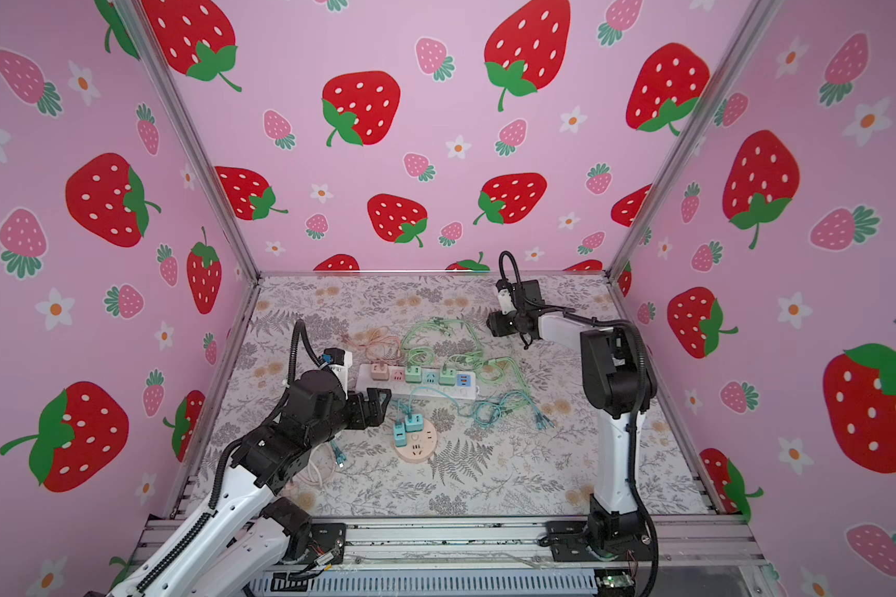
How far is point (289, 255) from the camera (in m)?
1.23
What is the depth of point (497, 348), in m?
1.06
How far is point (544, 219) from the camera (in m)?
1.13
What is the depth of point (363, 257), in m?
1.23
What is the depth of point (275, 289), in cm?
120.1
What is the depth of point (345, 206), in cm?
109.5
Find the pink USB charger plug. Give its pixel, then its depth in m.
(379, 370), 0.923 m
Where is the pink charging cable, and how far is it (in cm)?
(383, 348), 106.1 cm
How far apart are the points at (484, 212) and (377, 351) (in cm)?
50.8
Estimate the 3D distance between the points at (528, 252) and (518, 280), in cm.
37.4
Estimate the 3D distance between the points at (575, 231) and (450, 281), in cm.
40.9
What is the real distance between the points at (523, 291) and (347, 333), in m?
0.50
